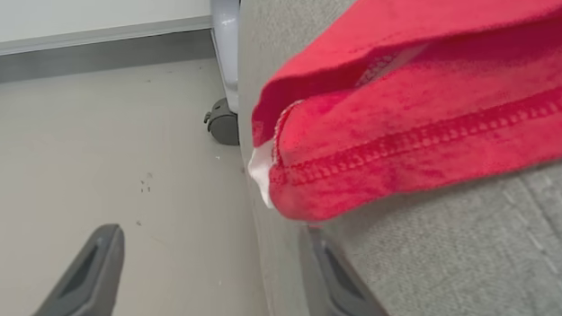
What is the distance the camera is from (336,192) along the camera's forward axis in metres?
0.137

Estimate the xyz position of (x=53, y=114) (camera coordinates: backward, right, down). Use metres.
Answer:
(-0.652, -0.350, -0.073)

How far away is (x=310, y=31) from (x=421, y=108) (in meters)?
0.114

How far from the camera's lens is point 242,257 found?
49.3cm

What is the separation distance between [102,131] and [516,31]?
1.961 ft

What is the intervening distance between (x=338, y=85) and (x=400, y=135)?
0.088ft

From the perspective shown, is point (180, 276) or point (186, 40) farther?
point (186, 40)

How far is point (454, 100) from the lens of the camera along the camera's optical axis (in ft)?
0.418

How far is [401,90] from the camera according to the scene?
131mm

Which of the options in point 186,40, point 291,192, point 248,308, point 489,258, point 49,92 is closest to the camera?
point 489,258

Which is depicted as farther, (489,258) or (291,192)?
(291,192)

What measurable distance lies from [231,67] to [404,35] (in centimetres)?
49.9

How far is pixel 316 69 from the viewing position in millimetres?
147

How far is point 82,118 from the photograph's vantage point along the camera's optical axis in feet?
2.122

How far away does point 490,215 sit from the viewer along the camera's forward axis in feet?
0.410

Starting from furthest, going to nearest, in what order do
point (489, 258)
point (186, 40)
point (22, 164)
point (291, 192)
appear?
point (186, 40)
point (22, 164)
point (291, 192)
point (489, 258)

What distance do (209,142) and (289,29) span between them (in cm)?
39.0

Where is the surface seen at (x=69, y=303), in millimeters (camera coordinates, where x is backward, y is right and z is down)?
(-75, -39, 27)

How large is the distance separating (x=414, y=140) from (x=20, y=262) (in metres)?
0.490

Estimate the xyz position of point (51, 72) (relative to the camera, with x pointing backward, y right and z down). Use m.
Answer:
(-0.727, -0.389, -0.152)

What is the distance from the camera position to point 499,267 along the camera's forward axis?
118mm

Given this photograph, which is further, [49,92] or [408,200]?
[49,92]

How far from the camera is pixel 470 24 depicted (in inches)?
4.91
